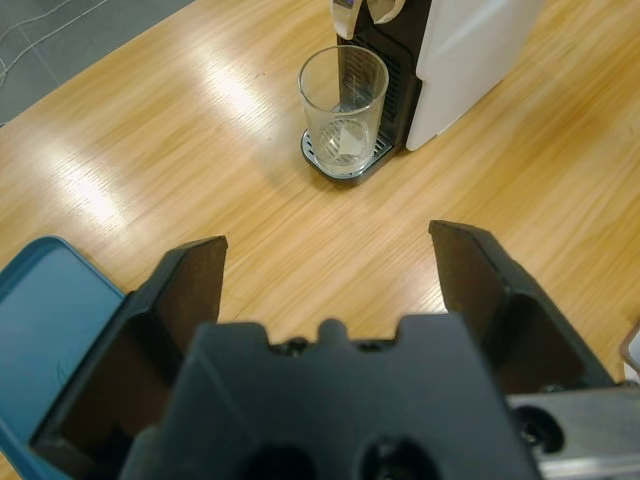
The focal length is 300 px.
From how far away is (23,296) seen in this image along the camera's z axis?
0.30 m

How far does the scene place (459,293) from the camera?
10.1cm

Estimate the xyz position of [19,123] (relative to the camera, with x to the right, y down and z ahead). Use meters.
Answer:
(-0.404, -0.179, 0.374)

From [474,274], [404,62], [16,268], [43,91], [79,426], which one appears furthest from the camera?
[43,91]

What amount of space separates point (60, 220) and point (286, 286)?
0.27 m

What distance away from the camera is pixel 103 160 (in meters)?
0.35

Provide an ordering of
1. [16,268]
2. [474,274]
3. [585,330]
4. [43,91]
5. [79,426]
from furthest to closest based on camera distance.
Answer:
[43,91] > [16,268] > [585,330] > [474,274] > [79,426]

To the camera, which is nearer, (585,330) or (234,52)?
(585,330)

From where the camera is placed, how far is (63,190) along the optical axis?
0.34 metres

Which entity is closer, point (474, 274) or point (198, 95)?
point (474, 274)

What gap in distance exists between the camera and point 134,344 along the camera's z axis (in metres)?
0.07

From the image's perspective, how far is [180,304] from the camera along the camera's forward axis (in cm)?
8.7

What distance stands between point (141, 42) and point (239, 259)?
1.186ft

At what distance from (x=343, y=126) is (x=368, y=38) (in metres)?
0.07

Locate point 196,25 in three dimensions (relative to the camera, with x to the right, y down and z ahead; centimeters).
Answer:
(-18.3, -32.8, 41.2)

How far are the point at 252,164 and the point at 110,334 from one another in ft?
0.98

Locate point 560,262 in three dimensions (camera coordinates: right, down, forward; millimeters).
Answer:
(225, 3, 284)

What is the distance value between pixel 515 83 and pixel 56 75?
2.12 m

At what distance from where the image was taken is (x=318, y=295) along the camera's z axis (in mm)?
287

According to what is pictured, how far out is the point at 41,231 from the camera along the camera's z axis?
12.75 inches

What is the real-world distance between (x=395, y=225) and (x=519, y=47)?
0.771ft

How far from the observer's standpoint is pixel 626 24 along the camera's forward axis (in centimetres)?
38.2
